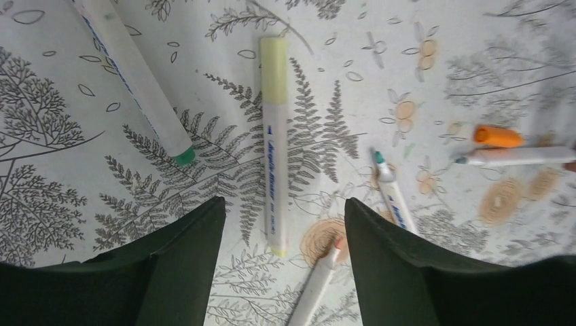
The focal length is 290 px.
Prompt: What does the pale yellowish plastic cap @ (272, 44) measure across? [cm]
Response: 1.2 cm.

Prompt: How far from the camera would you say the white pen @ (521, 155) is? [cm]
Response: 20.6 cm.

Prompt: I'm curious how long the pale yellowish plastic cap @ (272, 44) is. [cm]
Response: 3.1 cm.

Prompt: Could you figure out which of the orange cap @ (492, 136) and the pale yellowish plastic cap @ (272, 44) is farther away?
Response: The orange cap.

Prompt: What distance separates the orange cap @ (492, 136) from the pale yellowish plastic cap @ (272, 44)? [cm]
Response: 15.7 cm.

